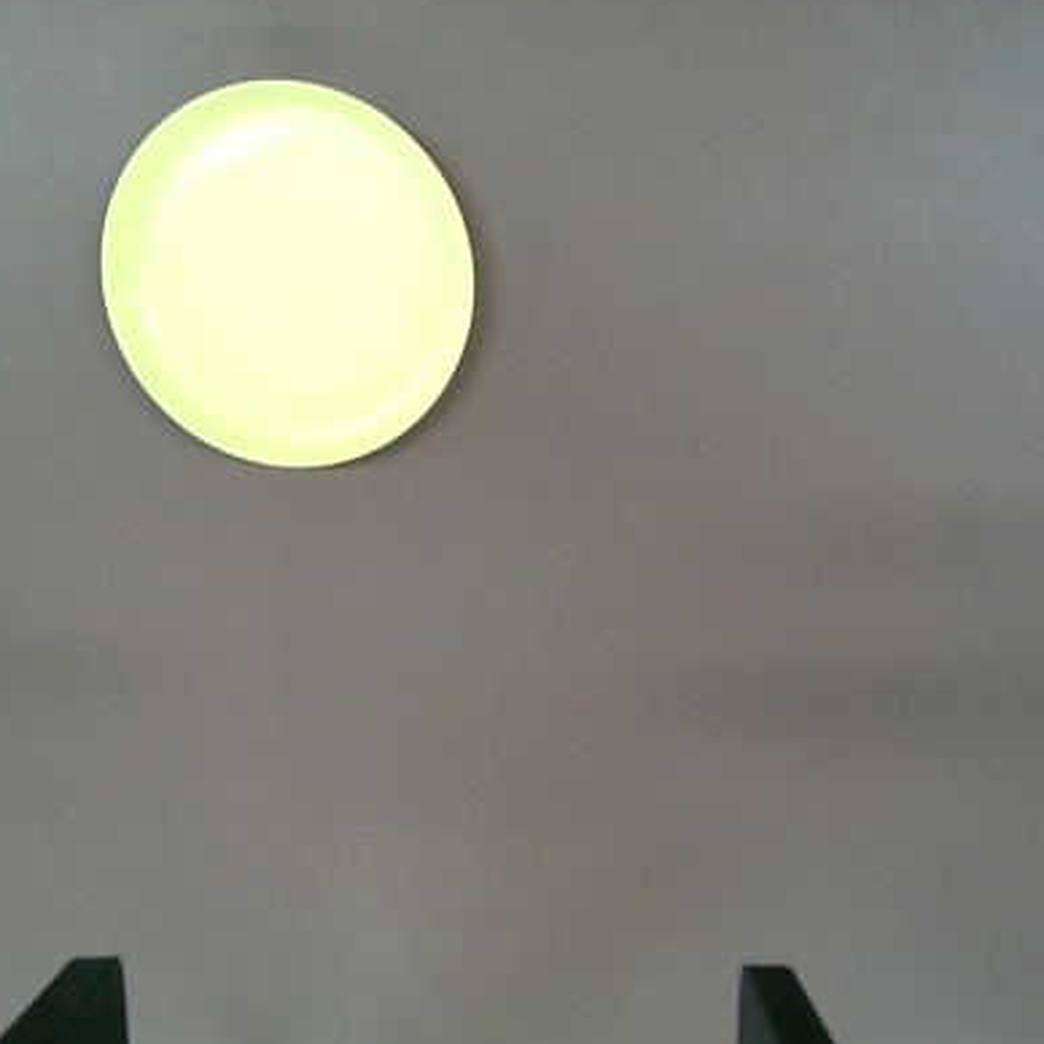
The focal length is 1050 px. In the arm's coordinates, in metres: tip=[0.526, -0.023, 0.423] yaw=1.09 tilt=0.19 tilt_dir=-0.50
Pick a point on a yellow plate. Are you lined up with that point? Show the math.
Yellow plate: pixel (286, 273)
Spot straight below the gripper: (486, 490)
Gap right in the picture: about -0.100 m
Gap up in the picture: about 0.115 m
Picture right, in the arm's axes = (cos(yaw), sin(yaw)) = (cos(1.09), sin(1.09)) = (0.462, 0.887)
Picture up, in the arm's axes = (-sin(yaw), cos(yaw)) = (-0.887, 0.462)
Move = gap right * picture right + gap up * picture up = -0.100 * (0.462, 0.887) + 0.115 * (-0.887, 0.462) = (-0.148, -0.036) m
Target = tip + move = (0.526, -0.023) + (-0.148, -0.036) = (0.378, -0.059) m
Distance to move = sqrt((-0.148)^2 + (-0.036)^2) = 0.152 m
Lined up (within 0.02 m)? 0.152 >= 0.02, so no
